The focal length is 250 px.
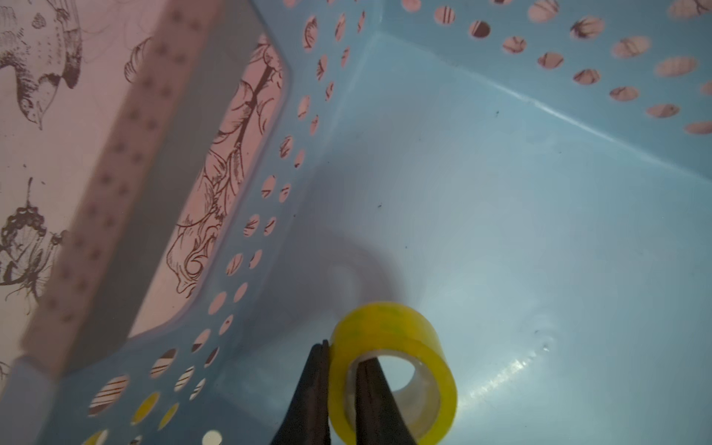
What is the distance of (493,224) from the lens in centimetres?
11.6

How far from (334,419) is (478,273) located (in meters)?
0.084

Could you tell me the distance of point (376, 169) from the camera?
0.120 metres

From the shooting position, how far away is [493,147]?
0.115 m

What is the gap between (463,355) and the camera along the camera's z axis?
4.62 inches

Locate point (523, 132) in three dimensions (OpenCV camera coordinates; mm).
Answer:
(82, -37, 114)

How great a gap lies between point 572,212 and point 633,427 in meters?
0.094

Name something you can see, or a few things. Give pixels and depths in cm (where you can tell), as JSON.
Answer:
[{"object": "transparent tape", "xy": [394, 366]}, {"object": "light blue storage box", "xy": [501, 173], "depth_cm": 11.5}]

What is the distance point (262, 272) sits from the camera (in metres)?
0.116

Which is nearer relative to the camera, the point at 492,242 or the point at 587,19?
the point at 587,19

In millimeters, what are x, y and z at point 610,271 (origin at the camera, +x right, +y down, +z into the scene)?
(120, 23, 113)

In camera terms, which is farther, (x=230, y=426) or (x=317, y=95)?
(x=230, y=426)

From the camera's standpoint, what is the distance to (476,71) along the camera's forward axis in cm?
11.5

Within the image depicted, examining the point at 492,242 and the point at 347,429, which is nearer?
the point at 347,429

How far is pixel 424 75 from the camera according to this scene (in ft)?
0.387

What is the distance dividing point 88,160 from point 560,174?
0.238 metres

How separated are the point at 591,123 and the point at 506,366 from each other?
0.110 metres

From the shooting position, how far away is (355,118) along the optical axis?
4.73 inches
